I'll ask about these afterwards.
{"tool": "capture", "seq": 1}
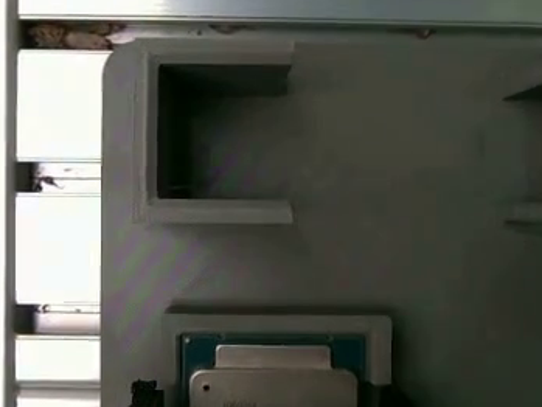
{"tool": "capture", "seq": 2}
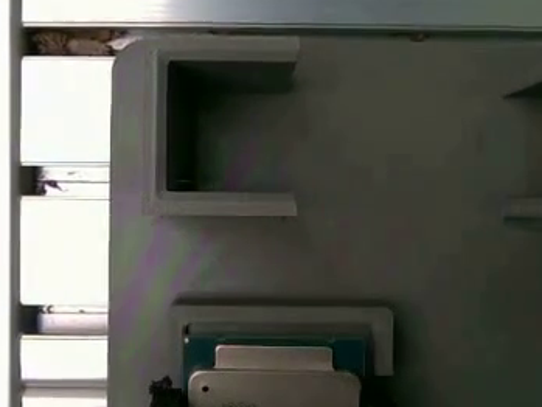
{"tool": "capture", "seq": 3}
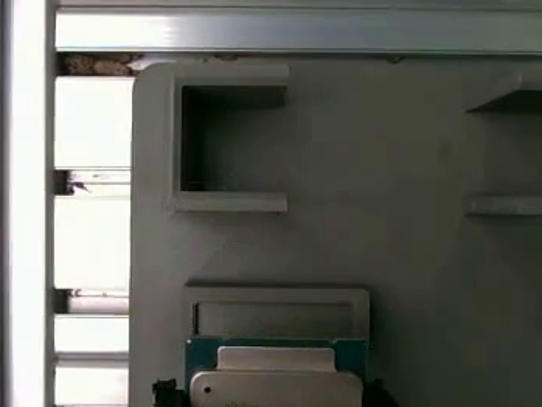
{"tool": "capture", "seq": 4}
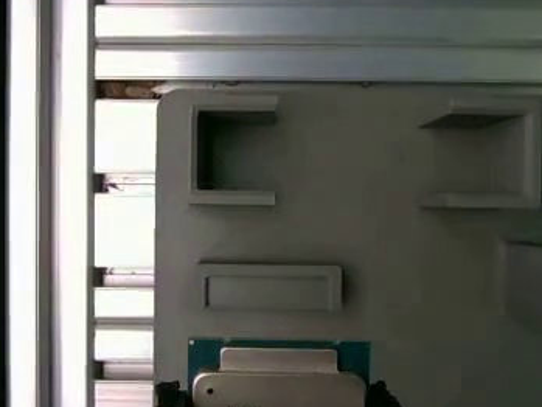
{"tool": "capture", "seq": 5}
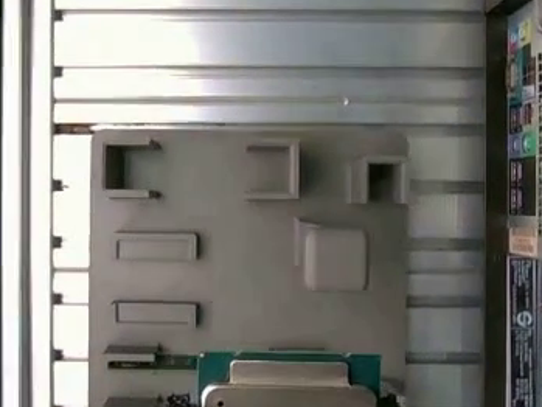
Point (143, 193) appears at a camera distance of 38.3 cm.
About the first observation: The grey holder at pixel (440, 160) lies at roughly 16.8 cm from the camera.
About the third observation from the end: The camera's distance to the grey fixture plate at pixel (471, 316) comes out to 20.3 cm.
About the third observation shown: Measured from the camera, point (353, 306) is 18.9 cm away.
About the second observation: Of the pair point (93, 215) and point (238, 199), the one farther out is point (93, 215).
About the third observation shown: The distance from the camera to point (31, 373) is 20.3 cm.
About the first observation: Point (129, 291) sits 16.3 cm from the camera.
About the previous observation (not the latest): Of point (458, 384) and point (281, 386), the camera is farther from point (458, 384).
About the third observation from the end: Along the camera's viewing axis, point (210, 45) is 20.5 cm out.
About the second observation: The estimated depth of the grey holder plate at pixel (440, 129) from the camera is 17.1 cm.
